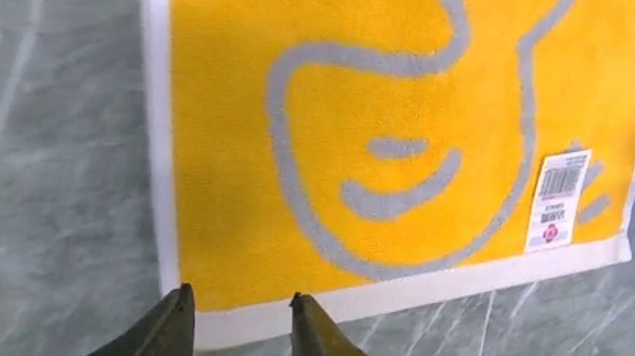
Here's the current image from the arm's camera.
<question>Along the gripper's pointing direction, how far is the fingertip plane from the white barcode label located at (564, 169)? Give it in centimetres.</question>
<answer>11.6</answer>
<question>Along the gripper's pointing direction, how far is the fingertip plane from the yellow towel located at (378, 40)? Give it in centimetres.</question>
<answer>10.4</answer>
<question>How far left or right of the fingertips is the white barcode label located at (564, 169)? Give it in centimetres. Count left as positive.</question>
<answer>-14.1</answer>
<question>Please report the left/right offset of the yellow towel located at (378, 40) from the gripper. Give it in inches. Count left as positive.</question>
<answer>-1.7</answer>
